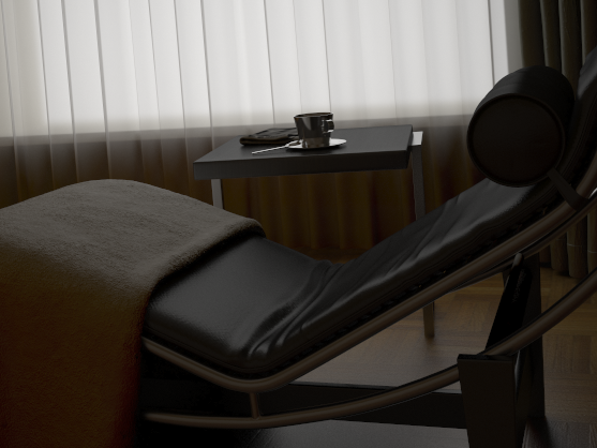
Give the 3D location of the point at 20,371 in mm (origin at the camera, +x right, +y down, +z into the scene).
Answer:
(-460, 243, 1581)

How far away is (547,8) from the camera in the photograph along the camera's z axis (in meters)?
2.78

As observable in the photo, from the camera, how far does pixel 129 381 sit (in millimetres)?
1510

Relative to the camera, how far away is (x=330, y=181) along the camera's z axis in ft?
10.9

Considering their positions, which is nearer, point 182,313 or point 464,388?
point 464,388

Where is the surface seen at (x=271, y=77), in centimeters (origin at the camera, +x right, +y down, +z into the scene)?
(-9, -51, 326)

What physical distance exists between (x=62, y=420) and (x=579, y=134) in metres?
0.92

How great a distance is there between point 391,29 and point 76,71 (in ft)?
3.96

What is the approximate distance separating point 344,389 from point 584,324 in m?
0.99

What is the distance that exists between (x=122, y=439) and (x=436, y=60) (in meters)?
1.94

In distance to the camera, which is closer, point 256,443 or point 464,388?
point 464,388

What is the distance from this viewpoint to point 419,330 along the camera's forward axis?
2.55m

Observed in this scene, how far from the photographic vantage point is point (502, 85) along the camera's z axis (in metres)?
1.41

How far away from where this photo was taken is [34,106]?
141 inches

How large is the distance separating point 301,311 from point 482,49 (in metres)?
1.66

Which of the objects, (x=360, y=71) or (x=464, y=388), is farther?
(x=360, y=71)

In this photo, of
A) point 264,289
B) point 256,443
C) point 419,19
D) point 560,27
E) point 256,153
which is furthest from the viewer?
point 419,19

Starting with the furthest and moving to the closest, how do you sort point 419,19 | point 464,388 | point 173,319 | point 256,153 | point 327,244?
point 327,244 > point 419,19 > point 256,153 > point 173,319 > point 464,388

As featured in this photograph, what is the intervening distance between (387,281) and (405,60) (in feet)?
6.07

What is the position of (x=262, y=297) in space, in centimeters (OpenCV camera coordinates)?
(-7, 13, 172)

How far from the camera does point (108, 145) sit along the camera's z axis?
3495 mm

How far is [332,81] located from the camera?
3.19 m

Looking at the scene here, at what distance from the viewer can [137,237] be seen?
5.74 ft
